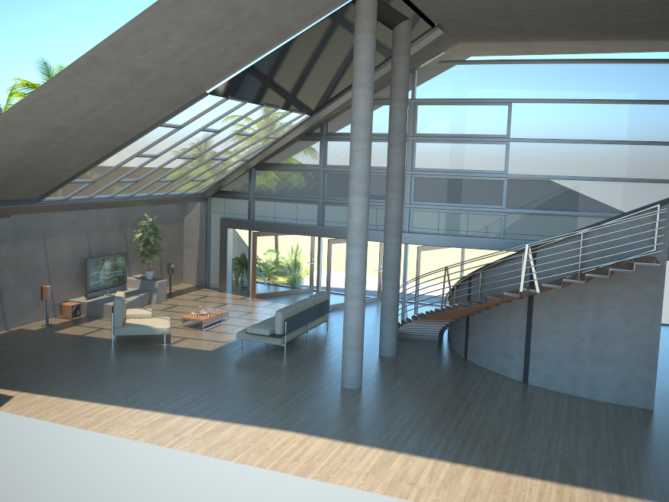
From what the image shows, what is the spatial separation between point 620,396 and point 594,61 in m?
8.41

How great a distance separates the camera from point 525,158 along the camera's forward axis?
666 inches

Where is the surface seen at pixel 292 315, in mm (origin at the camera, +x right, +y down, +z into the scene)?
(-899, 1378, 14501)

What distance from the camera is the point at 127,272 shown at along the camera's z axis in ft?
63.0

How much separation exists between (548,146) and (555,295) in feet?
18.7

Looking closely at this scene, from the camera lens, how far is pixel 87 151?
12.9m

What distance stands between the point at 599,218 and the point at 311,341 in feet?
25.2

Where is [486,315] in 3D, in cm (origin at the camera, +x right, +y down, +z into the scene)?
(304, 129, 1365)

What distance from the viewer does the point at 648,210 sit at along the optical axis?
11378 millimetres

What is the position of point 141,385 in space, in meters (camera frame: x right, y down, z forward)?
(-3.40, 2.37, 11.91)

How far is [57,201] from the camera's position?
14.8 metres

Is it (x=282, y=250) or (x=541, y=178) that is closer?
(x=541, y=178)

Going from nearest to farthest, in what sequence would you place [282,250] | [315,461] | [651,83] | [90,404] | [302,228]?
[315,461] < [90,404] < [651,83] < [302,228] < [282,250]

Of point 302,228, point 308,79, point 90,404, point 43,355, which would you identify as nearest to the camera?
point 90,404

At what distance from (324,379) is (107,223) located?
874 cm

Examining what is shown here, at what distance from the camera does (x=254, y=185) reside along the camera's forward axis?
20030 mm

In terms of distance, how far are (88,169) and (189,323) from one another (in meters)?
4.69

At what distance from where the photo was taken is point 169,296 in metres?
19.8

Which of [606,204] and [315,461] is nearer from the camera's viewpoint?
[315,461]

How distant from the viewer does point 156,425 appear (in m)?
10.2

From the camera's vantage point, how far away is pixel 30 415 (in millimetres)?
10357

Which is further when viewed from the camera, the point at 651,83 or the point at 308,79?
the point at 651,83

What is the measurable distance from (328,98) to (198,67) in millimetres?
5517
